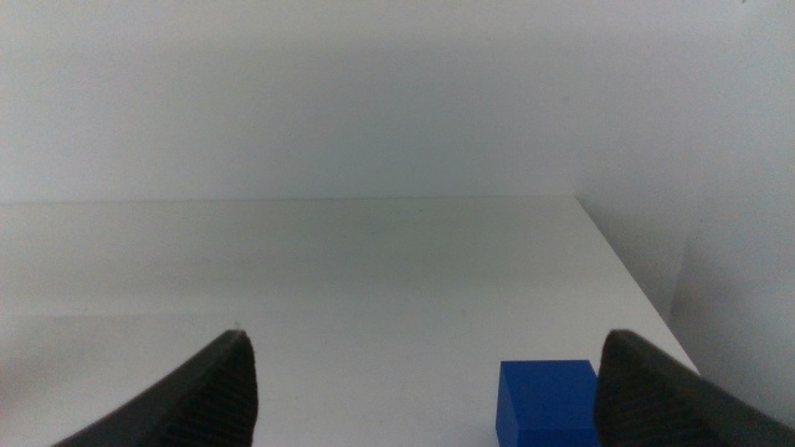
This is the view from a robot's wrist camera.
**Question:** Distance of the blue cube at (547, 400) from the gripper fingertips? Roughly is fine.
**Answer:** 186 mm from the fingertips.

